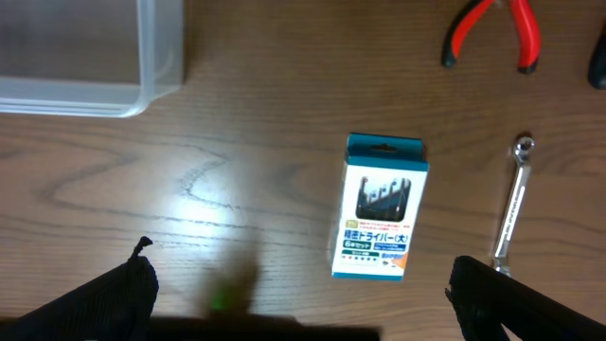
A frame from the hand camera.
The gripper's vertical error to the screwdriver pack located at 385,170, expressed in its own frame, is 0.048 m down.
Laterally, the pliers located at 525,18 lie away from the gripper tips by 0.191 m to the right.
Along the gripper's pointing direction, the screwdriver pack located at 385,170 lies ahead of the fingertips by 0.187 m.
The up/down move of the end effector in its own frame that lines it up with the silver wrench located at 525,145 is 0.033 m down.
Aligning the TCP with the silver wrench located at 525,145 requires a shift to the right.
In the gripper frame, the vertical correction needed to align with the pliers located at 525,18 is 0.080 m up.
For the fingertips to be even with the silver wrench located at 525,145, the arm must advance 0.215 m.
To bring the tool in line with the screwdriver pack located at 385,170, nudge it right.
